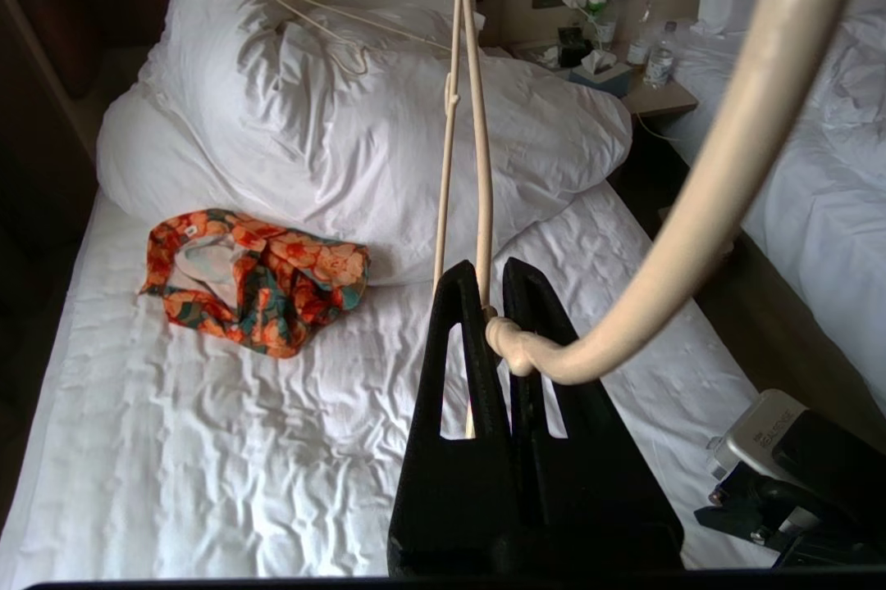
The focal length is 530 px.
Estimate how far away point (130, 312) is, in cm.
100.4
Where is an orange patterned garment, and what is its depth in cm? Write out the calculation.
Location: (256, 281)
Endpoints: (236, 342), (267, 224)
Apparent span = √((267 − 236)² + (342 − 224)²) = 122 px
True span ≈ 22.2 cm
Depth = focal length × true span / apparent span = 530 × 22.2 / 122 = 96.4 cm
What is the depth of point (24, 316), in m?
1.683
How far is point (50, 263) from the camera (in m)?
1.837
